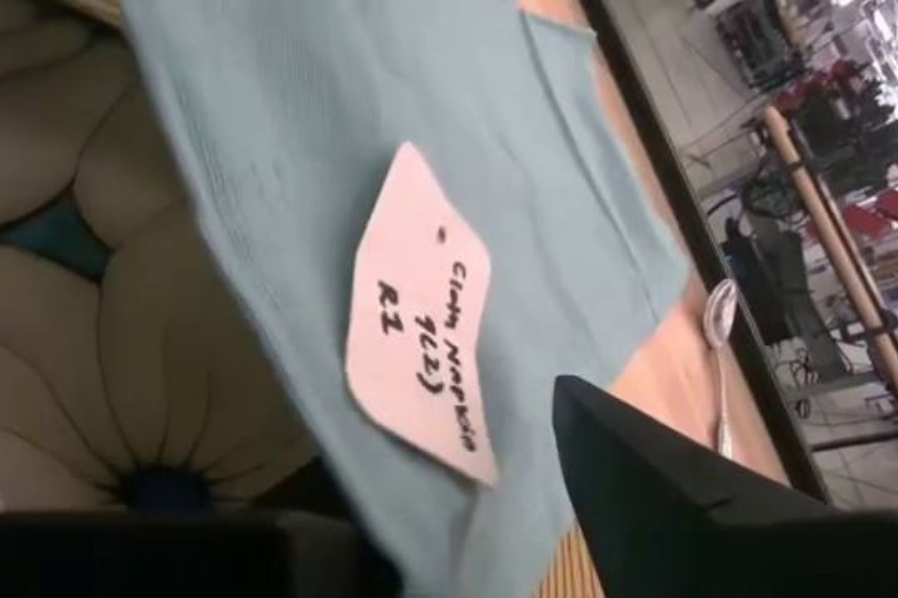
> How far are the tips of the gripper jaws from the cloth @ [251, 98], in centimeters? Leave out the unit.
11.2
